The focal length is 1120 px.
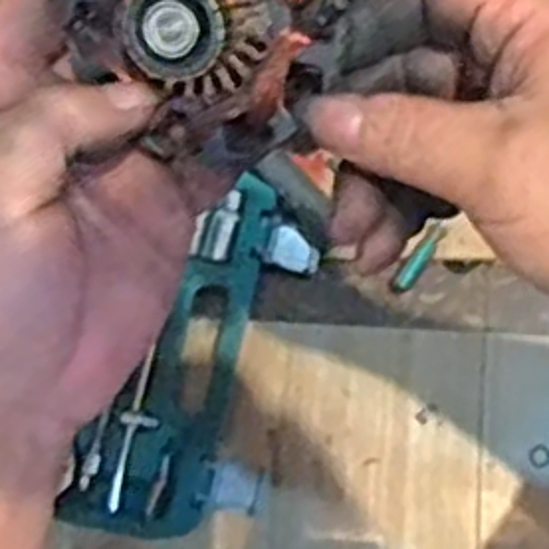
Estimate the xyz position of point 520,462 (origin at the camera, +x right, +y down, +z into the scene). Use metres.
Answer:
(0.170, 0.130, 0.772)

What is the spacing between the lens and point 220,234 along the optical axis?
0.78 meters

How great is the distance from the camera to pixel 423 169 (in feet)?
0.96

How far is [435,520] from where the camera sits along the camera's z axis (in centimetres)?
77.4

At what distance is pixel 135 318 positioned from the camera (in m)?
0.33

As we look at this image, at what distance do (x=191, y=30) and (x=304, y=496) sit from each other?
0.54 metres

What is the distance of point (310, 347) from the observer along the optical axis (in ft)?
2.62

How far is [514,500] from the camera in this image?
2.523 ft

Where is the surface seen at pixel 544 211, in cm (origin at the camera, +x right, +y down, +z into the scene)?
(6.8, -1.6, 27.6)

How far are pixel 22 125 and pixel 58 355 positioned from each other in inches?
2.45

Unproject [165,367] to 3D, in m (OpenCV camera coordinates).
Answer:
(-0.073, 0.063, 0.797)

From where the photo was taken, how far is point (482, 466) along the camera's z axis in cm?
77.5

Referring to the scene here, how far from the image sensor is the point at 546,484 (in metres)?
0.77

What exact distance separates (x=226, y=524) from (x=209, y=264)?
17.4cm

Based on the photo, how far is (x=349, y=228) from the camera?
32.2 cm
